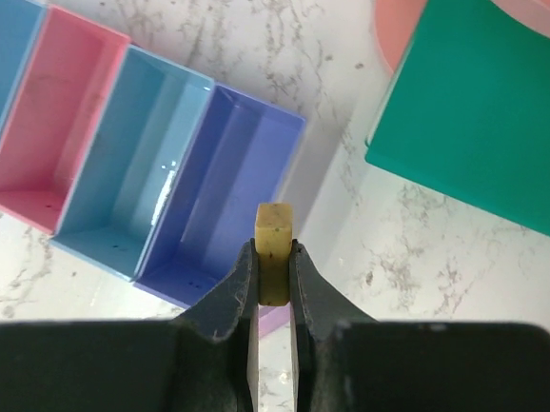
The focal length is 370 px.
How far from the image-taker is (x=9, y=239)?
383 millimetres

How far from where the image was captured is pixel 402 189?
0.331 m

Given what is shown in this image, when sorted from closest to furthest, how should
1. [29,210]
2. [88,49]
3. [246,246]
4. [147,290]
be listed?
1. [246,246]
2. [147,290]
3. [29,210]
4. [88,49]

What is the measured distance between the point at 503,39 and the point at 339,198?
7.06 inches

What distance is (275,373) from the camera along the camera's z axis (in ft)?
1.166

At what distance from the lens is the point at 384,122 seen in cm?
29.8

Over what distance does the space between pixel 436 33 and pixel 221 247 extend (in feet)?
0.844

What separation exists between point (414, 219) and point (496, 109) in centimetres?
11.0

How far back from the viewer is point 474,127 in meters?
0.287

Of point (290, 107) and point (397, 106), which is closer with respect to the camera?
point (397, 106)

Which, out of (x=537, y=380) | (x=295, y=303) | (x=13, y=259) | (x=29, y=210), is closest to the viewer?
(x=537, y=380)

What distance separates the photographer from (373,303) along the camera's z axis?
34.0cm

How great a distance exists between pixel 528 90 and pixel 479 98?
0.036 m

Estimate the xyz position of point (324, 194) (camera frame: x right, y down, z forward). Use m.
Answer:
(0.045, -0.010, 0.340)

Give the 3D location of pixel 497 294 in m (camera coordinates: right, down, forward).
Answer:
(0.197, 0.079, 0.326)

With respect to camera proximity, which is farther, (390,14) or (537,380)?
(390,14)

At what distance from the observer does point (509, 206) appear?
28.7cm

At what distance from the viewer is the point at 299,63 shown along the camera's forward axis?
0.337 metres

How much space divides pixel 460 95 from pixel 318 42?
0.132 m

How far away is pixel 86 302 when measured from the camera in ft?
1.234

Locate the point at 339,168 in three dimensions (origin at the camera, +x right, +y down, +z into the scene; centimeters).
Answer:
(5.8, -3.4, 33.8)

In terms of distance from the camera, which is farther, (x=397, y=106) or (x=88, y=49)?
(x=88, y=49)

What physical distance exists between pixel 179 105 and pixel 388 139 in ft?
0.630
